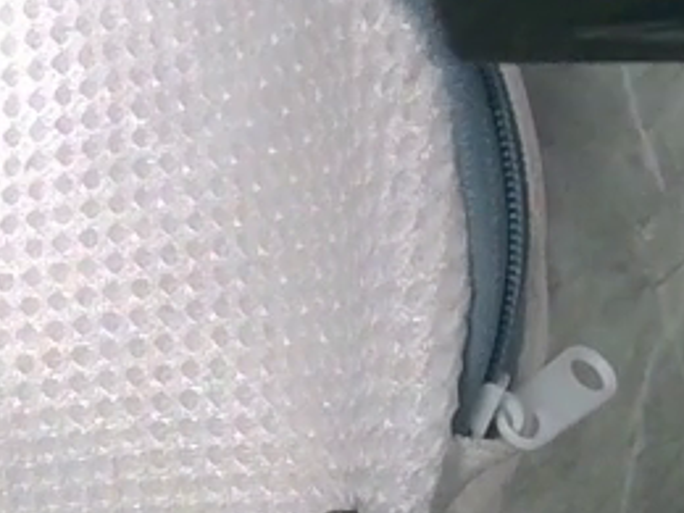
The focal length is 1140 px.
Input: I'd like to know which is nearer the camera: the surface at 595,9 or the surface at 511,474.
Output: The surface at 595,9
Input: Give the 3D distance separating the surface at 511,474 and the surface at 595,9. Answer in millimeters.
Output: 182 mm
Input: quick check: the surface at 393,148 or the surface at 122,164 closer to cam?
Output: The surface at 393,148
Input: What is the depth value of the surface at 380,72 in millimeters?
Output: 134 mm
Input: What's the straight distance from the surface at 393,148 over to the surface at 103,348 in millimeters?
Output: 54 mm
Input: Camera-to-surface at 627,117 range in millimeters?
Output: 272 mm
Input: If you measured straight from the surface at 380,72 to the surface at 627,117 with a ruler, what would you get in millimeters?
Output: 152 mm
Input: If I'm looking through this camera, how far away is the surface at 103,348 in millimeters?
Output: 161 mm
